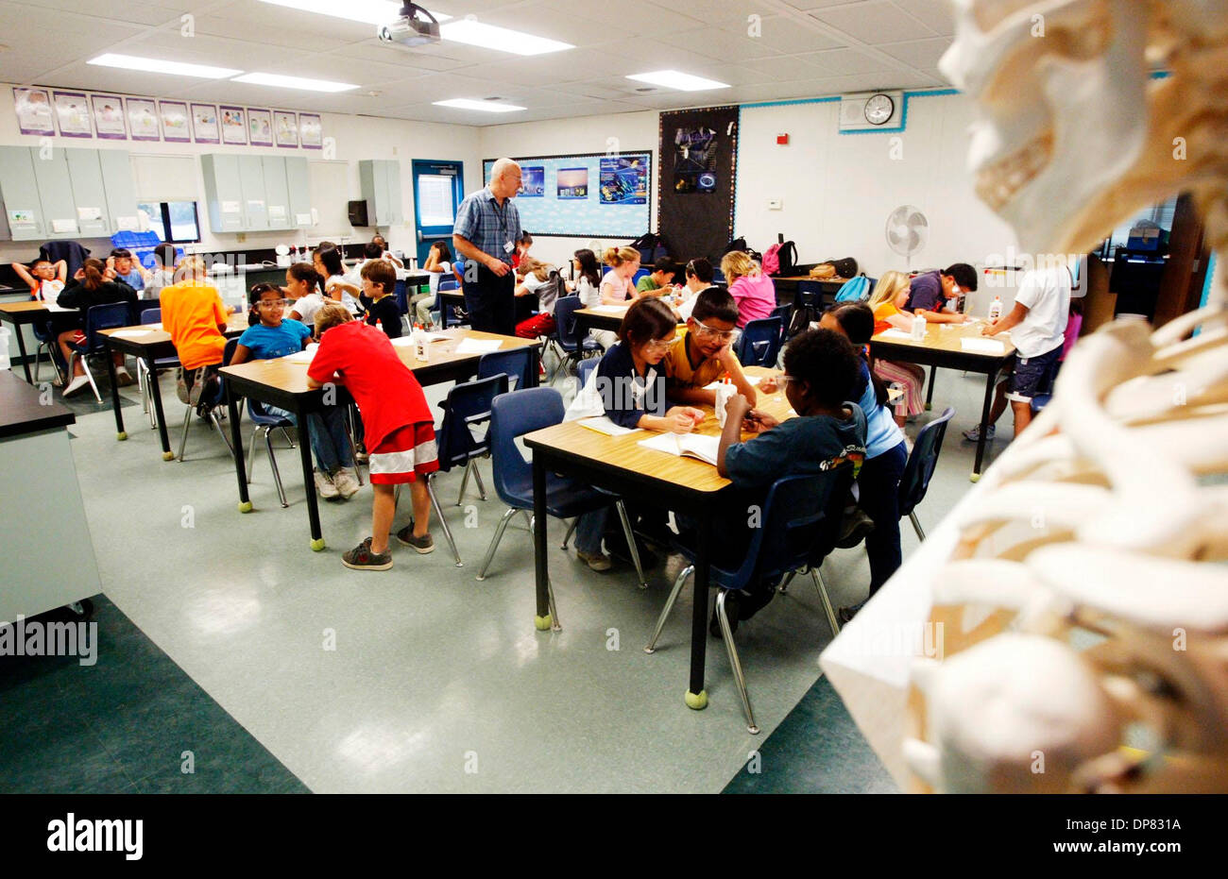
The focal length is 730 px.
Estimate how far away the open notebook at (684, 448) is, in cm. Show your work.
Edge pixels: (639, 441), (717, 453)
Actual size ≈ 26.9 cm
Size in pixels = √((717 − 639)² + (453 − 441)²) = 79 px
Distance from the camera = focal length × actual size / size in pixels = 730 × 26.9 / 79 = 248.6 cm
